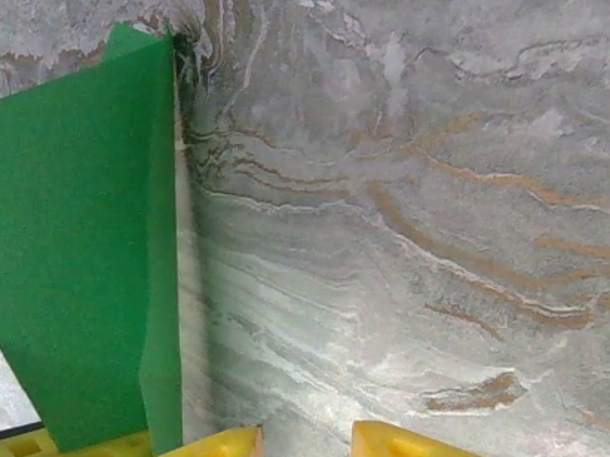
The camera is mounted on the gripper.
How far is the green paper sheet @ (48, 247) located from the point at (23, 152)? 2.7 centimetres.
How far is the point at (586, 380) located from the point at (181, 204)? 13.0 centimetres.
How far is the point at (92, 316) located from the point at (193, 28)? 9.0 centimetres.
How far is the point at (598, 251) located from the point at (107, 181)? 12.5 centimetres.
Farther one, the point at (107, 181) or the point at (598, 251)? The point at (107, 181).
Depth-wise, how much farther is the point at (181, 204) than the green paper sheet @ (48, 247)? 2.8 centimetres.
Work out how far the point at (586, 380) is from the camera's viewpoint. 10.2 centimetres.
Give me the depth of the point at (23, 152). 15.2 centimetres.
